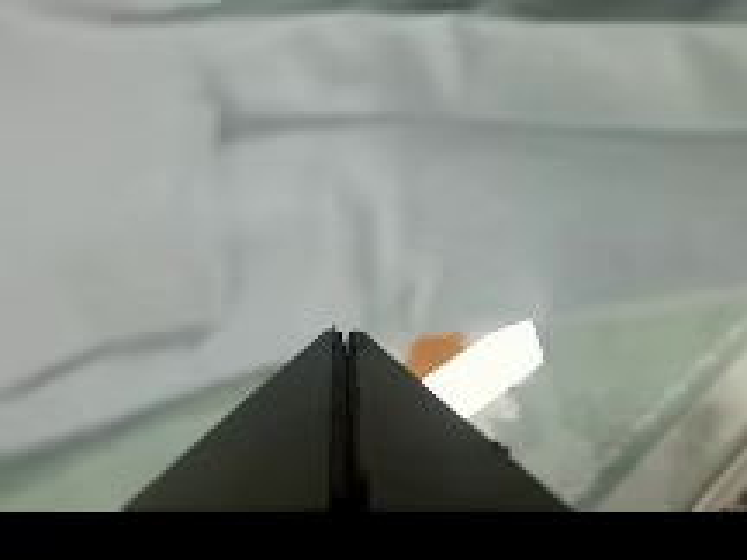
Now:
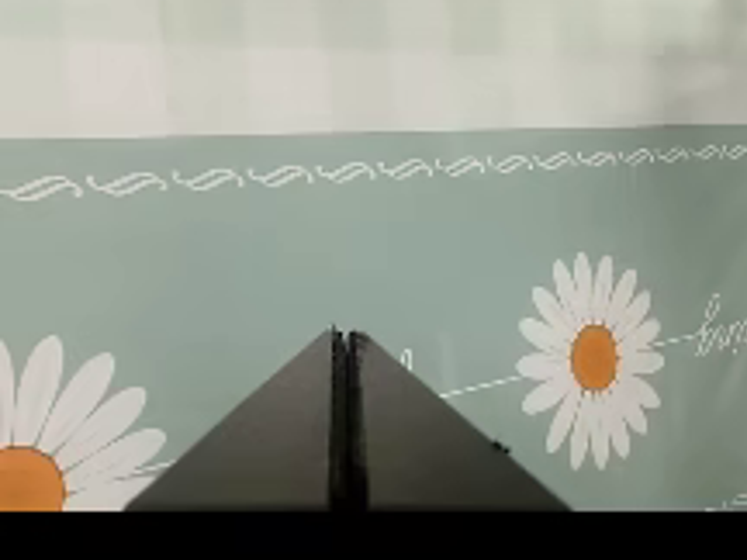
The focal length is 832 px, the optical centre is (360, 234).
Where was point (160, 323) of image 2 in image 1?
out of view
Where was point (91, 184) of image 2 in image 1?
out of view
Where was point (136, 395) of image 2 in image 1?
out of view
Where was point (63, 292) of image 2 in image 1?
out of view
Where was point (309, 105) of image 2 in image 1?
out of view
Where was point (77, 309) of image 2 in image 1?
out of view
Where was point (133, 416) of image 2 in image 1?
out of view
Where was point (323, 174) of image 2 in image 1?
out of view
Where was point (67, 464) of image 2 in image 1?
out of view
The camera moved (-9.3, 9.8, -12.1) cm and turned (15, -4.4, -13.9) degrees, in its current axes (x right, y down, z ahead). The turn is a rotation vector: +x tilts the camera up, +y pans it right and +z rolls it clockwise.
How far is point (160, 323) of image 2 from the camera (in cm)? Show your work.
Match in image 1: out of view, so can't triangulate
Depth by eye ≈ 33.8 cm
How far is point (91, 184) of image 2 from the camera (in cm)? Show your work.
Match in image 1: out of view, so can't triangulate
Depth by eye ≈ 32.7 cm
